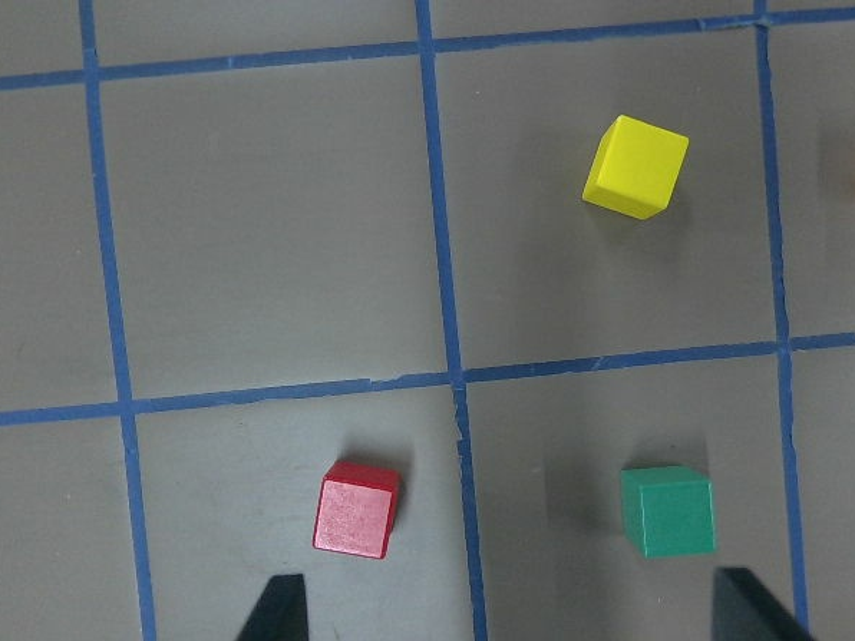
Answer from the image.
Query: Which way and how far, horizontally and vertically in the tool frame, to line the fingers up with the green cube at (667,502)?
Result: 128 millimetres right / 77 millimetres down
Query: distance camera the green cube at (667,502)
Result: 440 millimetres
